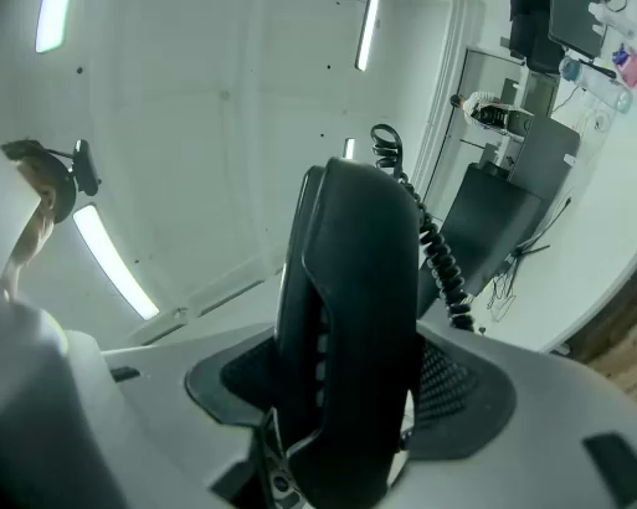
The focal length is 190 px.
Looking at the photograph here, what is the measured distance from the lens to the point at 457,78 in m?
1.879

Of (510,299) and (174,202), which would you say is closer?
(510,299)

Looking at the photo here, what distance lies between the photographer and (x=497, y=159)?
1983 millimetres

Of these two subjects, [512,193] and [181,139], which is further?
[181,139]

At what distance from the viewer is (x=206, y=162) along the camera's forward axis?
6.235 feet

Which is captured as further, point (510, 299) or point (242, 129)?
point (242, 129)

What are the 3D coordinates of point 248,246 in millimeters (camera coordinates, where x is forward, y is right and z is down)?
(3061, -1150, -121)

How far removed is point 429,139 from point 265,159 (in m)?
2.852

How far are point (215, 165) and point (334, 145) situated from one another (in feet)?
6.980

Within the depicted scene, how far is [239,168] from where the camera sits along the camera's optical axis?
222.7cm

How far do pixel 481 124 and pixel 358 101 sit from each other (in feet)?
7.188

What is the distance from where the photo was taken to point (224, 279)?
302.1 cm

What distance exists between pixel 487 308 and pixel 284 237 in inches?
128.35

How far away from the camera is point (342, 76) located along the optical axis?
226.0cm

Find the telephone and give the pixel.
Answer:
(352, 282)

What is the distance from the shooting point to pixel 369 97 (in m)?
2.823

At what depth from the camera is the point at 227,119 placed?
176.2 centimetres

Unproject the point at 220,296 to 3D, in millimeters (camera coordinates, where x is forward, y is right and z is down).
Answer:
(3128, -1700, 734)
